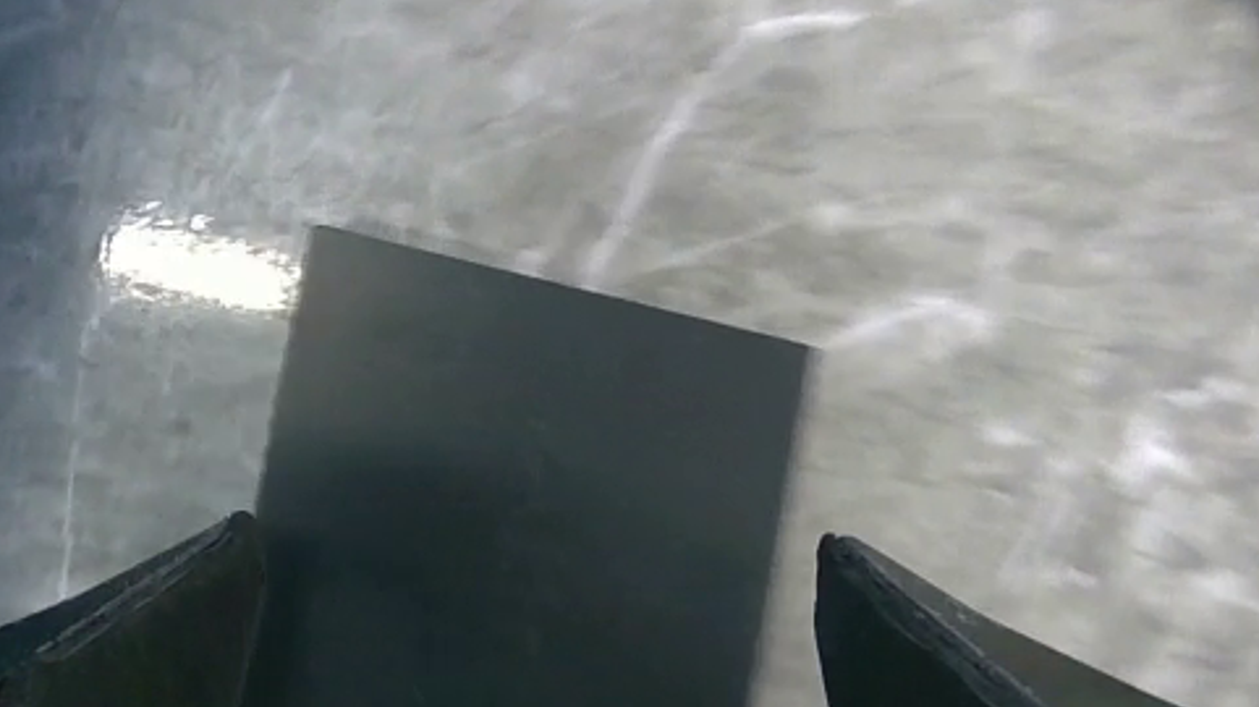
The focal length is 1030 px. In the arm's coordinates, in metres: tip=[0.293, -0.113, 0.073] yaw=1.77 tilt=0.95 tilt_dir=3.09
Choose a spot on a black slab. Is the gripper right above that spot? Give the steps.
Black slab: pixel (524, 488)
Where the gripper would land: (481, 536)
Offset right in the image ≈ 0.008 m
Offset up in the image ≈ 0.009 m
Image right, in the arm's axes = (cos(yaw), sin(yaw)) = (cos(1.77), sin(1.77)) = (-0.198, 0.980)
Image up, in the arm's axes = (-sin(yaw), cos(yaw)) = (-0.980, -0.198)
Move = offset right · image right + offset up · image up = 0.008 · (-0.198, 0.980) + 0.009 · (-0.980, -0.198) = (-0.010, 0.006) m
New position = tip + move = (0.293, -0.113) + (-0.010, 0.006) = (0.283, -0.107) m
Length of the move = √((-0.010)² + 0.006²) = 0.012 m
Lined up (within 0.02 m)? 0.012 < 0.02, so yes
